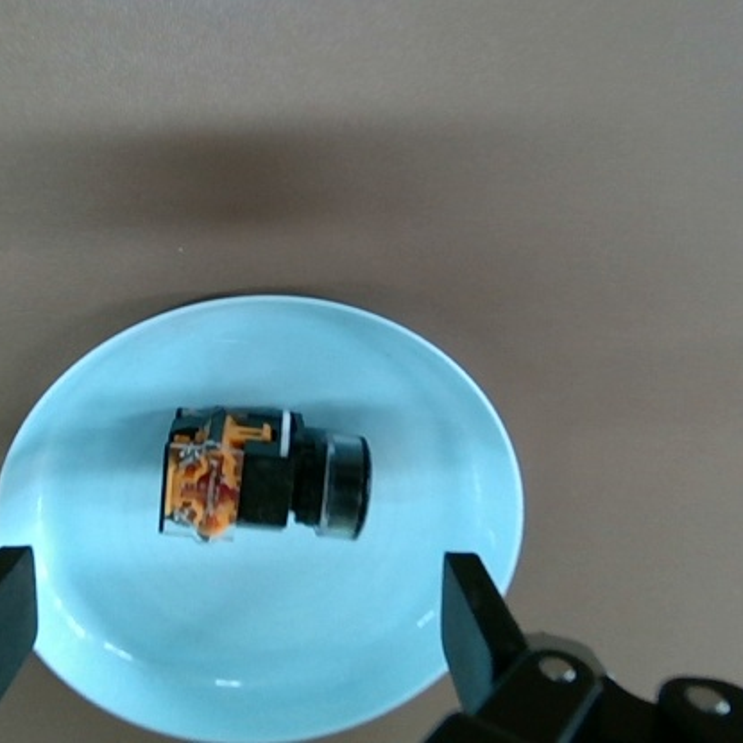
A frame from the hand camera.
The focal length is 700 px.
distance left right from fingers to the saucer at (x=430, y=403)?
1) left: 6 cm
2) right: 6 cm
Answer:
2) right: 6 cm
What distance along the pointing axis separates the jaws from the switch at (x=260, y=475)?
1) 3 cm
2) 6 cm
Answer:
2) 6 cm
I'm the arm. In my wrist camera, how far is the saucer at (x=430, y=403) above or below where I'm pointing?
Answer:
Up: 2 cm
